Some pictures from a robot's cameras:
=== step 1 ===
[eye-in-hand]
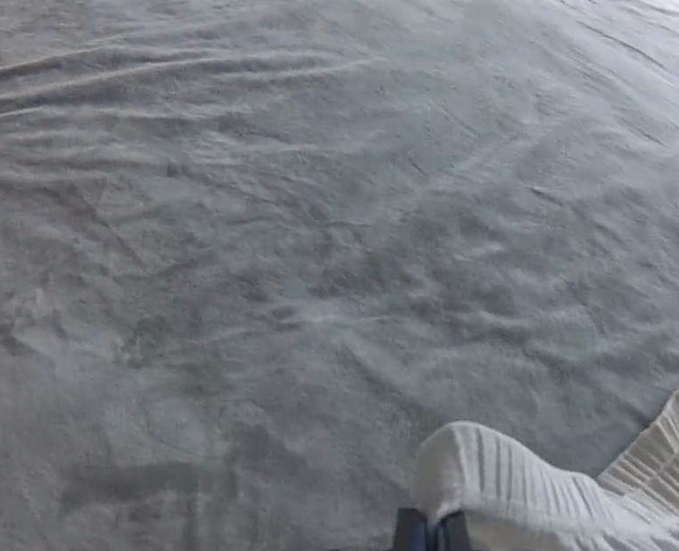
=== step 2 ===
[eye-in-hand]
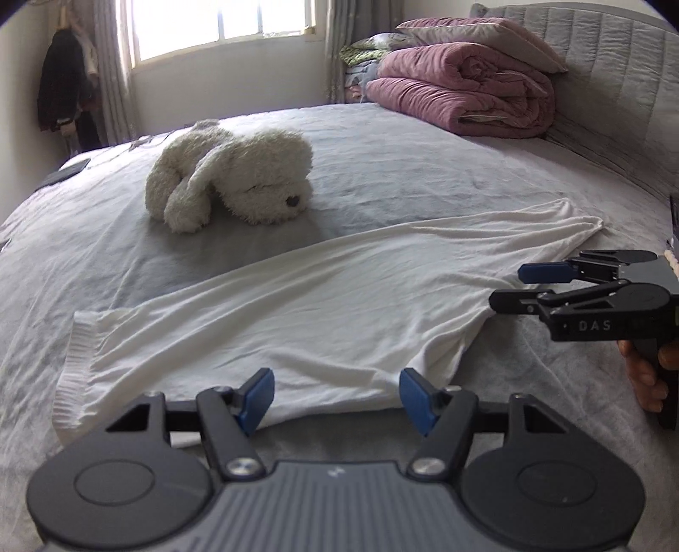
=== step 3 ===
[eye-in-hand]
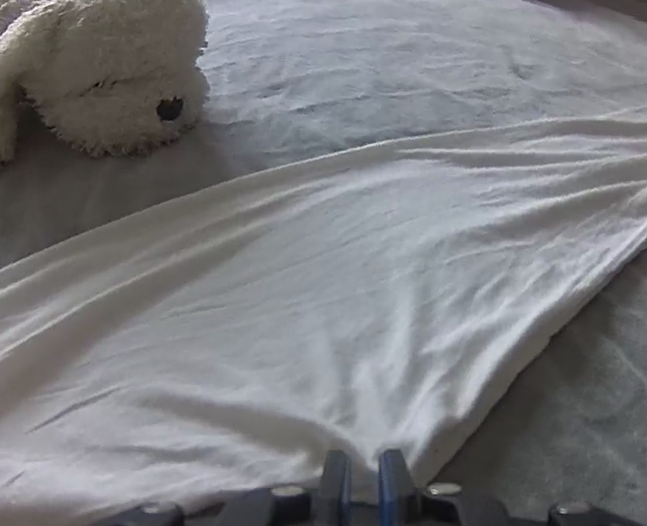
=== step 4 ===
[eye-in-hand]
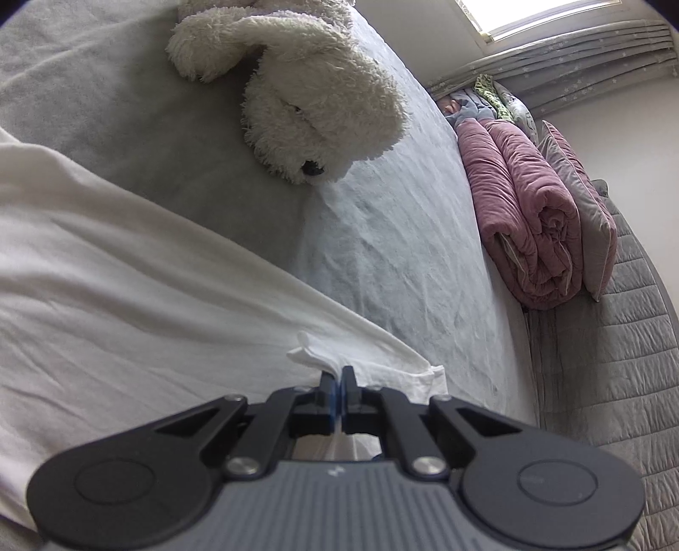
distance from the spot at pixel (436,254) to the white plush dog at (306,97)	32.9 cm.
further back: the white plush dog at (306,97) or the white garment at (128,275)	The white plush dog.
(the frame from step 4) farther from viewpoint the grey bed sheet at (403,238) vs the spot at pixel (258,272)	The grey bed sheet at (403,238).
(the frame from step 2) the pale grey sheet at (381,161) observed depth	56.2 cm.
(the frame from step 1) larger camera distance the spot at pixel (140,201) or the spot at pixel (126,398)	The spot at pixel (140,201).
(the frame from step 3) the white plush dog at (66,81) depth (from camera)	33.5 cm.
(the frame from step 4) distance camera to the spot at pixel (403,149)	50.5 cm.
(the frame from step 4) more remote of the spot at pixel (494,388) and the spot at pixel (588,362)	The spot at pixel (588,362).
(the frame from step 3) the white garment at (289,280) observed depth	25.9 cm.
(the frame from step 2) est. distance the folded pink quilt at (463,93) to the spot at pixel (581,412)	93.4 cm.
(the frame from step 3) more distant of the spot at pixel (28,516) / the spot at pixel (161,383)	The spot at pixel (161,383).
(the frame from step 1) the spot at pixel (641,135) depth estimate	47.8 cm.
